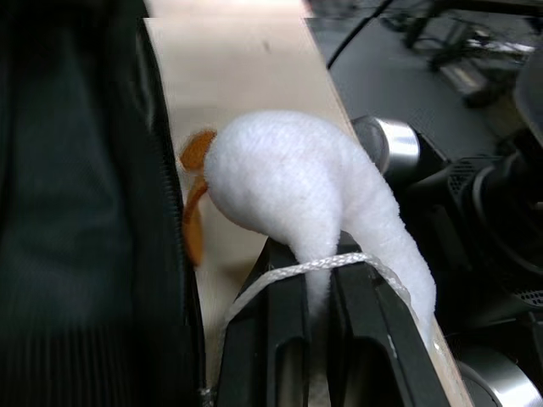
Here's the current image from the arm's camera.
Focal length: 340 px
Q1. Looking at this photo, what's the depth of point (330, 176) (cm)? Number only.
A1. 8.0

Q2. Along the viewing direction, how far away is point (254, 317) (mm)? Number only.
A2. 62

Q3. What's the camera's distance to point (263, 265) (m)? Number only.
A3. 0.071

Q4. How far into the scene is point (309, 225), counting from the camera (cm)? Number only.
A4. 7.1

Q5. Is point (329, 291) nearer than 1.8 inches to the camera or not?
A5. Nope.

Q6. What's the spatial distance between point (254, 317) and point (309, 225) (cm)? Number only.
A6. 2.2

